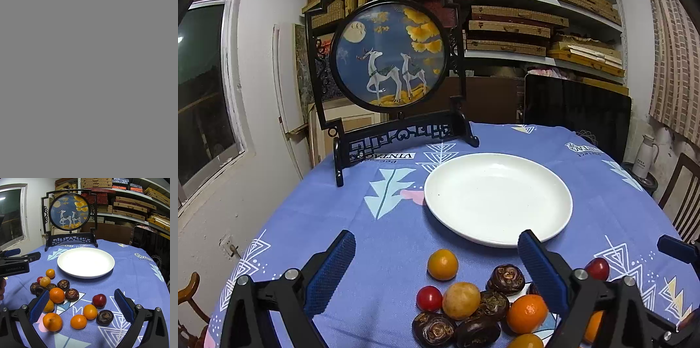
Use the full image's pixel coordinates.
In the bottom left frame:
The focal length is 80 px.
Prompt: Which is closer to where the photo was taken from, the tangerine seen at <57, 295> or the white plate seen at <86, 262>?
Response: Going with the tangerine.

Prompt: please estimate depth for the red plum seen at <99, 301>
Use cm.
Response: Close to 18 centimeters.

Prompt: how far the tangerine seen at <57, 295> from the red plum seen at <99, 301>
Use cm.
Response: Best guess: 11 centimeters.

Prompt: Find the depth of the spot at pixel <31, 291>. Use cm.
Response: Looks like 21 centimeters.

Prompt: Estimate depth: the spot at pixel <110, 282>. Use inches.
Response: Depth: 11 inches.

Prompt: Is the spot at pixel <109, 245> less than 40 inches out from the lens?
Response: yes

